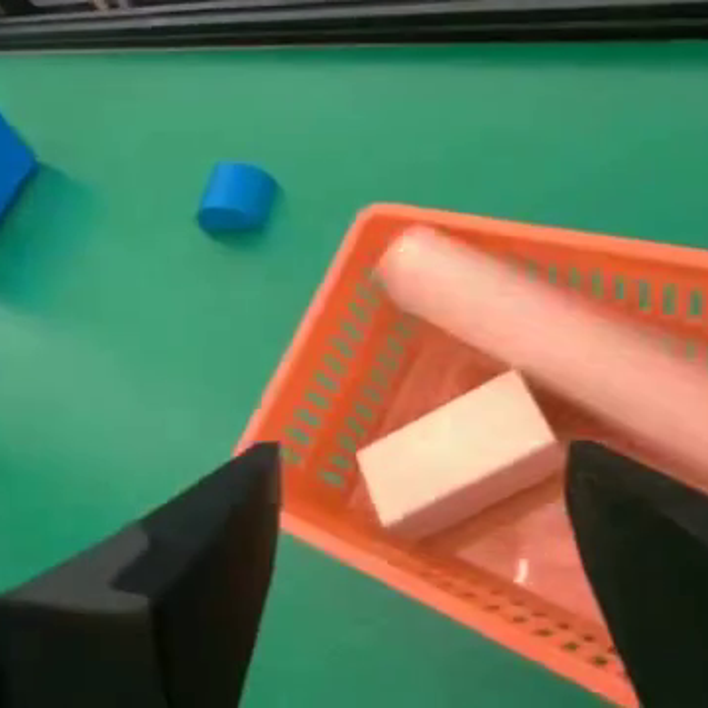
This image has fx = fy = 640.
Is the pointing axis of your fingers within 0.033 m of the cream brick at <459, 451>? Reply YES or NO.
NO.
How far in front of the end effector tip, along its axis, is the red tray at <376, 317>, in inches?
Approx. 4.9 in.
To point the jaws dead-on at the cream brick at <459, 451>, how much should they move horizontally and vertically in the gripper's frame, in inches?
0.8 in right and 1.6 in down.
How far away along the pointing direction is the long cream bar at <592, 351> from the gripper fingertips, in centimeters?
Approx. 8.4 cm.
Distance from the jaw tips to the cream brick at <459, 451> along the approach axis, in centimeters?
Approx. 7.6 cm.
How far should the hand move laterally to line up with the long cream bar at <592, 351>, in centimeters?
6.0 cm right.
